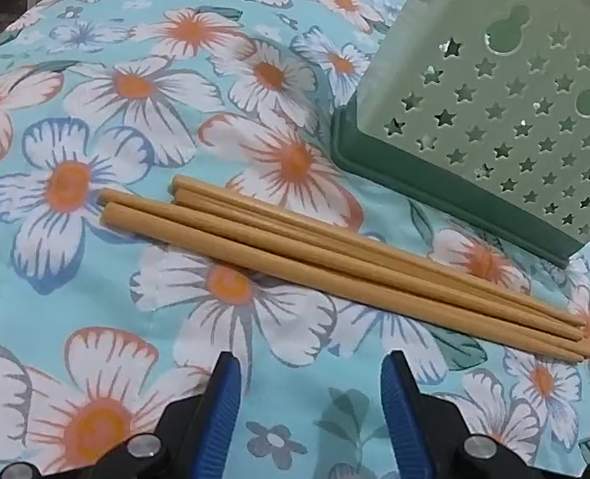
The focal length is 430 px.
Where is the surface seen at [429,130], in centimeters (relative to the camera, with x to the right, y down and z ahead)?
(6.5, -5.4, 20.0)

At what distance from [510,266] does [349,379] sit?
0.397ft

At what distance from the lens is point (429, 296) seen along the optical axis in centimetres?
17.2

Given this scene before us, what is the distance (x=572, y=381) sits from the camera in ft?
0.61

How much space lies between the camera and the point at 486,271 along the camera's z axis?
0.662 feet

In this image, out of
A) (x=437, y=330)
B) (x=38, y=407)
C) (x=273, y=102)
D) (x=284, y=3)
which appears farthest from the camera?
(x=284, y=3)

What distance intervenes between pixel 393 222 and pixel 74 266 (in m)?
0.13

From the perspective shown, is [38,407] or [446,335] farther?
[446,335]

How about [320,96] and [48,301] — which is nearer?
[48,301]

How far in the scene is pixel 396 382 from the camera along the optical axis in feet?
0.34

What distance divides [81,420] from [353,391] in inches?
3.41

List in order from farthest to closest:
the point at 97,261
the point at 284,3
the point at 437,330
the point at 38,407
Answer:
the point at 284,3 > the point at 437,330 > the point at 97,261 > the point at 38,407

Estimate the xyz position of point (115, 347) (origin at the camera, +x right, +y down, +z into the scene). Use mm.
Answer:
(-53, 31, 118)

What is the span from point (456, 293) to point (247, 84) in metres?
0.14

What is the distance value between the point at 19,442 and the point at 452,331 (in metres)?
0.16

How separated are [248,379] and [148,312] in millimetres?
37

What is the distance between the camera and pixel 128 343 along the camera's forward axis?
0.12 meters

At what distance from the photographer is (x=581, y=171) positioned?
0.661 ft

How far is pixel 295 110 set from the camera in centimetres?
21.4

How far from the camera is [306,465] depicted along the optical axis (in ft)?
0.38

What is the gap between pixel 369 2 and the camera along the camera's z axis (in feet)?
1.13

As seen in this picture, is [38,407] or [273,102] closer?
[38,407]

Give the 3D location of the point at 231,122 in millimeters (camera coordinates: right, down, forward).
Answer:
(-27, -50, 178)
